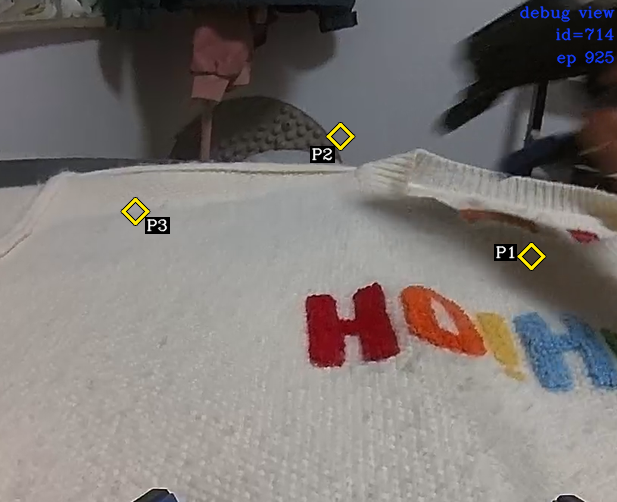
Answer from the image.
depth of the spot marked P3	318 mm
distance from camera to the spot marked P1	295 mm
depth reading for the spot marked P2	1571 mm
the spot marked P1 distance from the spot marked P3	222 mm
